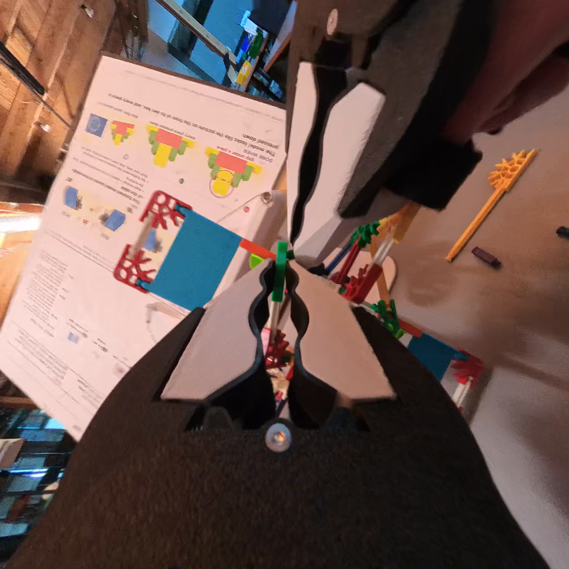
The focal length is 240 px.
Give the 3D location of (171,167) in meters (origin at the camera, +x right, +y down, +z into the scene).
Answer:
(-0.127, -0.131, 0.268)

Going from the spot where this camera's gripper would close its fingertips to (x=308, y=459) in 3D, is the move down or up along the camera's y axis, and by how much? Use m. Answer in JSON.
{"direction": "down", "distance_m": 0.050}

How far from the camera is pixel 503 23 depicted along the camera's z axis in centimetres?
6.2

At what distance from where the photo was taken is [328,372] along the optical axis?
2.72 inches

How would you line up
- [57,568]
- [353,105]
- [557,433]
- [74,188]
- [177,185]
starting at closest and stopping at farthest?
[57,568] < [353,105] < [557,433] < [177,185] < [74,188]

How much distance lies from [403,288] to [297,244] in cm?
19.2

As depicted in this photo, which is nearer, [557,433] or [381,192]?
[381,192]

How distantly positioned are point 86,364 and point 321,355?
1.104ft

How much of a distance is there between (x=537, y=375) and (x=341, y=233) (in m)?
0.18

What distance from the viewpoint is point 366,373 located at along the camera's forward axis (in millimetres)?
69

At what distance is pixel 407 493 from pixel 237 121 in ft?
0.98

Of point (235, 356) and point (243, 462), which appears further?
point (235, 356)

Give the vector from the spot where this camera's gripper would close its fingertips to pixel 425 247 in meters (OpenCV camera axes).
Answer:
(0.159, -0.026, 0.118)

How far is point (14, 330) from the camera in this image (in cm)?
32.2

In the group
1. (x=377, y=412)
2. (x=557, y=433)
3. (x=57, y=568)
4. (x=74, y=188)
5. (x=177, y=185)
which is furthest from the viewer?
(x=74, y=188)

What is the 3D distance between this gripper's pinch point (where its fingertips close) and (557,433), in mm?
207

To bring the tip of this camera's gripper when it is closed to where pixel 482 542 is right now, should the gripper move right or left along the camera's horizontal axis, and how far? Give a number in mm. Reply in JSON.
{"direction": "right", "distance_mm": 31}

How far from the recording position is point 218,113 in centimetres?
25.3

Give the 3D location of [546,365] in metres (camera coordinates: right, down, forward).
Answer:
(0.183, 0.056, 0.166)

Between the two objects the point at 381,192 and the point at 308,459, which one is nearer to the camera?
the point at 308,459

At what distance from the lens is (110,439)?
0.179 feet

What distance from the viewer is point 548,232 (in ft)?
0.62

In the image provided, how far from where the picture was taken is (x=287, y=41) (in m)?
1.76

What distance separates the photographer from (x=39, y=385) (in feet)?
1.00

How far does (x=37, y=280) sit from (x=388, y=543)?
44.1 centimetres

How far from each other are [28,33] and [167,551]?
6.23 meters

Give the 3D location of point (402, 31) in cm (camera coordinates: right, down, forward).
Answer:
(3.1, -6.6, 6.2)
